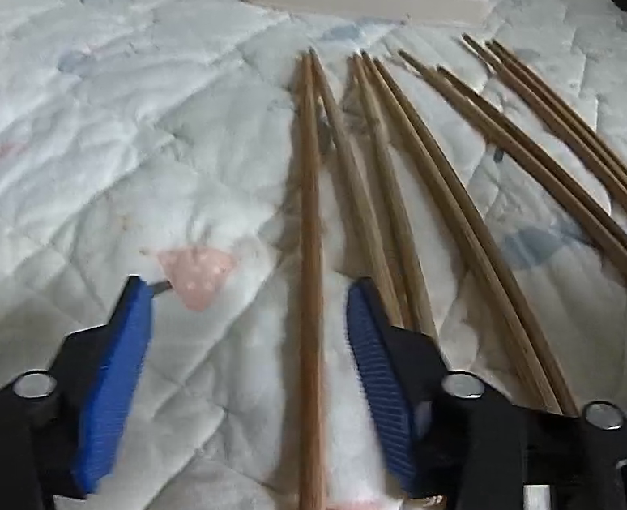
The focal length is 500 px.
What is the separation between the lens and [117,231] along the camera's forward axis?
0.172 meters

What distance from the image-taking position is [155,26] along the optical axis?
0.904 feet

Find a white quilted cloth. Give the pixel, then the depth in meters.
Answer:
(19, 142), 0.193 meters

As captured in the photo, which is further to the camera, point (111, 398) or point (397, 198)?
point (397, 198)

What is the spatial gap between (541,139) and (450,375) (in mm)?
210

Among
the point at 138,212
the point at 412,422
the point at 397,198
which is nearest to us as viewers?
the point at 412,422

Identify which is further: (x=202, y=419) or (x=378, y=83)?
(x=378, y=83)

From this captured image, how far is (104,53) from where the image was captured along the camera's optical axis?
9.83 inches

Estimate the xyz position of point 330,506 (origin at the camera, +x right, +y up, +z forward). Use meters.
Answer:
(0.007, -0.069, 0.125)

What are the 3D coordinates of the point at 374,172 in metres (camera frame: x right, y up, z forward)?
(0.027, 0.035, 0.214)

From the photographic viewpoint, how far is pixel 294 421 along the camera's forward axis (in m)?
0.140

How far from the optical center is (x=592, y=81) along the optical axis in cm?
31.4

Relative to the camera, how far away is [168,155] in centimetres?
20.1

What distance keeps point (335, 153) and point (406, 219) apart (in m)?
0.048

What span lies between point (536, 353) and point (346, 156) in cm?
11.3

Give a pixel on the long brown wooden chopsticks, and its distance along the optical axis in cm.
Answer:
(394, 194), 20.2 cm

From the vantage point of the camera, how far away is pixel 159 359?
0.474 feet

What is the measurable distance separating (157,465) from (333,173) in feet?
0.446

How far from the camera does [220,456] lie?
12.9 cm
